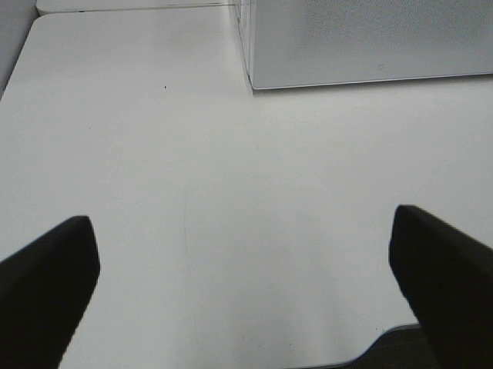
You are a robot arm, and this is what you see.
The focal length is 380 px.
The microwave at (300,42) lies roughly 418mm from the fingertips.
